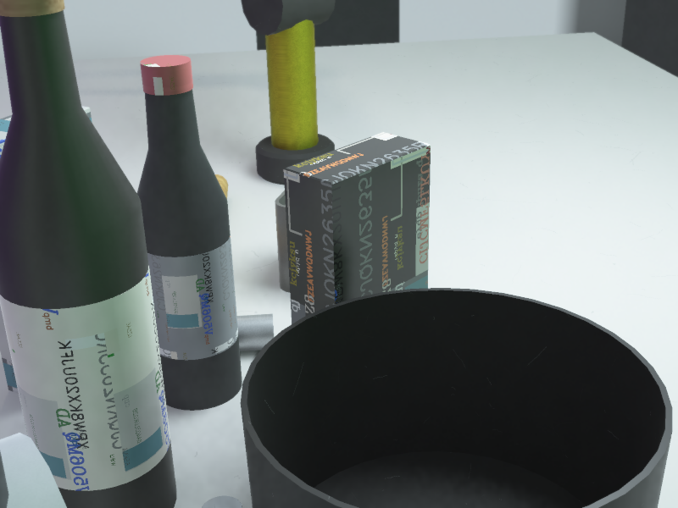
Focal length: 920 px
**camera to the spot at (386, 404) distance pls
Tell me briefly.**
Maybe 55.2 centimeters.

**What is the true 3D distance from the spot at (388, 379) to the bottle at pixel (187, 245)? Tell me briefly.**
Roughly 14.9 centimeters in a straight line.

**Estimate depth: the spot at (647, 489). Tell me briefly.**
Somewhere near 38.0 centimeters.

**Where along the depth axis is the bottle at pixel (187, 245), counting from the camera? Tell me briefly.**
Roughly 57.1 centimeters from the viewpoint.

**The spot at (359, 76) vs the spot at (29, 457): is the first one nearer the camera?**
No.

